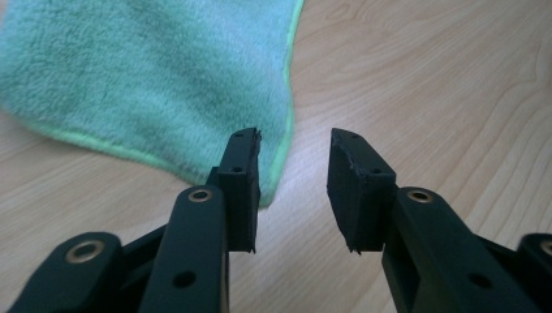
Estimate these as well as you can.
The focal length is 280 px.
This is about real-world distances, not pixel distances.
<question>Could you work out the distance between the point at (410, 142) and the point at (134, 150)?</question>
<answer>17.1 cm</answer>
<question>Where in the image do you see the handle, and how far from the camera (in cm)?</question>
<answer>This image doesn't seem to have a handle in it.</answer>
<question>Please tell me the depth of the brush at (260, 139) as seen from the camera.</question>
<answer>I can't tell, because I don't see any brush.</answer>
<question>At which pixel can you see the green cloth, and how far away, in cm?</question>
<answer>(150, 78), 15.6 cm</answer>
